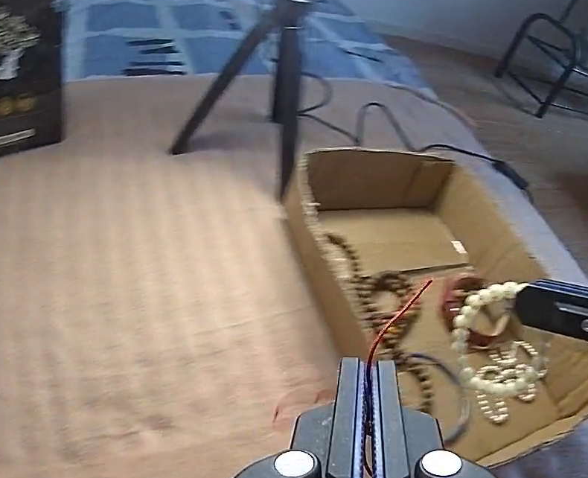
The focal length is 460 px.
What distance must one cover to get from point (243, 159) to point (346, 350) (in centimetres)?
22.1

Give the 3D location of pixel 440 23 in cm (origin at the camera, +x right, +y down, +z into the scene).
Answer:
(61.7, -96.8, 180.3)

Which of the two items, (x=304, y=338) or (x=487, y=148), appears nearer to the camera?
(x=304, y=338)

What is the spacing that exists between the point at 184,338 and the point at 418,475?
0.779 ft

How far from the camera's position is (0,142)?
0.34m

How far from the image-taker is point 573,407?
28.7 centimetres

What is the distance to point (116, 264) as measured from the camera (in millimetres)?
316

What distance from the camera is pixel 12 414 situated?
222mm

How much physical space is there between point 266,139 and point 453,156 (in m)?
0.24

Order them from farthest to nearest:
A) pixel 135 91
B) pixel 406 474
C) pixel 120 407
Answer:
pixel 135 91
pixel 120 407
pixel 406 474

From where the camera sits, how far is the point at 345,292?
0.27 meters

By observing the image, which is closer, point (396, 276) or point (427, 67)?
point (396, 276)

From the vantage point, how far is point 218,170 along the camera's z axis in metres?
0.42

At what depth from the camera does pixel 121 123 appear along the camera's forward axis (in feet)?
1.40

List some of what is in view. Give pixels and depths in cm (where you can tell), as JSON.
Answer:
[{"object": "bracelet", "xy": [473, 312]}, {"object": "thin red cord necklace", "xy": [397, 316]}, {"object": "cardboard box", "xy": [475, 225], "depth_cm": 39.2}]

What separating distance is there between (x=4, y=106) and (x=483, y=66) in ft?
6.54

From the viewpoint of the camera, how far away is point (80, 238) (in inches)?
12.72

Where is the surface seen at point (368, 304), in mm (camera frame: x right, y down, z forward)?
(54, 48, 329)
